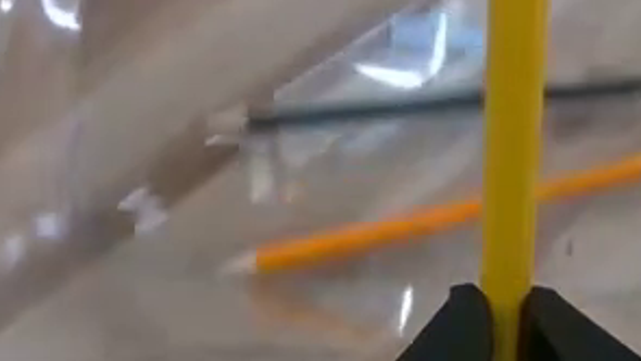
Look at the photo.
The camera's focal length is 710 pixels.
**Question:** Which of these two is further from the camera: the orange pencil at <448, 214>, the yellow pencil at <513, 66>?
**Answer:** For the orange pencil at <448, 214> versus the yellow pencil at <513, 66>, the deeper object is the orange pencil.

